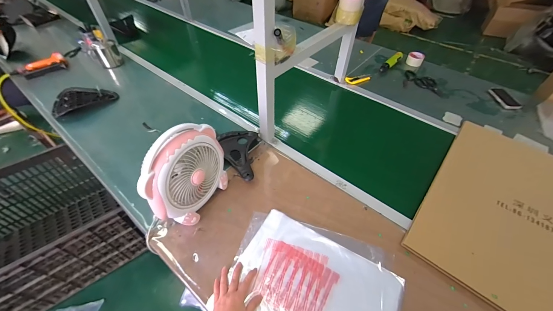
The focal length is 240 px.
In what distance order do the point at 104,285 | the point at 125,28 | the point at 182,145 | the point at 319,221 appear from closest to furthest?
1. the point at 182,145
2. the point at 319,221
3. the point at 104,285
4. the point at 125,28

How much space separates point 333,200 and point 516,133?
0.788 meters

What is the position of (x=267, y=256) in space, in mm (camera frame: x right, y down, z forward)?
(-25, 274, 658)

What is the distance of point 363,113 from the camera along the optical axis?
1176 millimetres

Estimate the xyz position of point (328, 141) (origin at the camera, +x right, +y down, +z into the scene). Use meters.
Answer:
(0.289, -0.081, 1.350)

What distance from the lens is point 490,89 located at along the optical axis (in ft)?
3.474

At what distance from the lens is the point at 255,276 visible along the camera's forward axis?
62.1cm

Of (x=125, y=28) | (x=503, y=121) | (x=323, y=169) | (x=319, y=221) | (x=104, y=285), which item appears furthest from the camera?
(x=125, y=28)

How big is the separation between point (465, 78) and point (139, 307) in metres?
1.945

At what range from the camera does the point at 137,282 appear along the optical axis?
4.113ft

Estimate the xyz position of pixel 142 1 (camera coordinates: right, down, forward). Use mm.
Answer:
(-1093, -1259, 1979)

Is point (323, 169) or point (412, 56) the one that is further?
point (412, 56)

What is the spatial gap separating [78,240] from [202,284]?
2.558ft

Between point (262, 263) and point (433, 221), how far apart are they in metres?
0.941

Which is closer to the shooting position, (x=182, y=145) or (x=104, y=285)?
(x=182, y=145)

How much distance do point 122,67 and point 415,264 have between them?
158.6cm

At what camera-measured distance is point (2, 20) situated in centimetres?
133.4

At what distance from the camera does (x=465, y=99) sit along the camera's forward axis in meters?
1.071

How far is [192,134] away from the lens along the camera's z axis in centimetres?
63.1

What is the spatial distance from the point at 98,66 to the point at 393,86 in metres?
1.565

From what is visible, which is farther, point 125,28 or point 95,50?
point 125,28

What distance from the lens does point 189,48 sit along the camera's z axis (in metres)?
1.860

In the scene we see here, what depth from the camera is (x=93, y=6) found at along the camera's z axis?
1.273 meters
